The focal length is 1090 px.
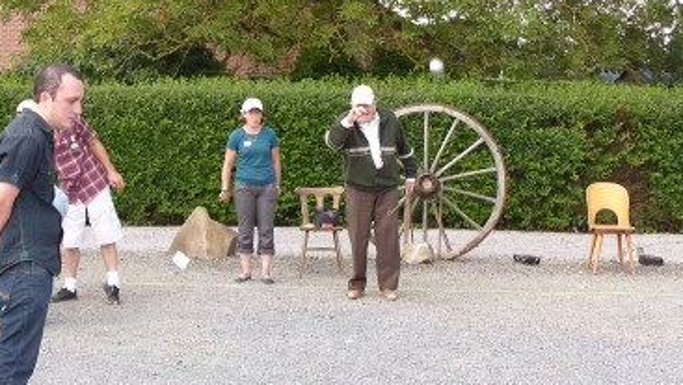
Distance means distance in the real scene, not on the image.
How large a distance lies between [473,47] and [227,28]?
383 cm

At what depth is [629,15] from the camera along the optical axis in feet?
60.2

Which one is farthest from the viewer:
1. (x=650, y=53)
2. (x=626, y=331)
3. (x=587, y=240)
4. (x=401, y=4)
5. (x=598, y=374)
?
(x=650, y=53)

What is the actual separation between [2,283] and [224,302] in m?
4.58

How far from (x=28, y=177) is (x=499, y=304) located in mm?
5576

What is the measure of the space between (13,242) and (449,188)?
8.96 m

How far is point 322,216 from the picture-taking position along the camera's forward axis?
425 inches

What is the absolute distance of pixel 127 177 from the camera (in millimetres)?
14022

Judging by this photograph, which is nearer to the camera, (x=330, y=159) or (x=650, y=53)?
(x=330, y=159)

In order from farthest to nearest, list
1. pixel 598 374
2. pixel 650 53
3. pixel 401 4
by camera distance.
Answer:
1. pixel 650 53
2. pixel 401 4
3. pixel 598 374

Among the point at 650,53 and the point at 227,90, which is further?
the point at 650,53

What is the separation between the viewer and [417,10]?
16.4 meters

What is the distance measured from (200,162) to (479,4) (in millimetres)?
4894

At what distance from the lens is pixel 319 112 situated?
14.1 m

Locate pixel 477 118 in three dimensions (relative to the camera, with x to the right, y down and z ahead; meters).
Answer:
(1.75, -0.96, 14.19)

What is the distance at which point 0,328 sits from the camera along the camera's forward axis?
4221 mm

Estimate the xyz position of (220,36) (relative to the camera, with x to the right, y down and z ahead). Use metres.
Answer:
(-1.80, -2.33, 16.12)

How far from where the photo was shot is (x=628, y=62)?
64.5 feet

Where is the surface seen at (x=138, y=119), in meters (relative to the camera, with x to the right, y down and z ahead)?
(-2.65, -0.95, 14.06)

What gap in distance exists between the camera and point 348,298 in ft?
29.5

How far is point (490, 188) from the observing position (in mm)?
13870

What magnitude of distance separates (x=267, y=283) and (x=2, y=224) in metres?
5.71
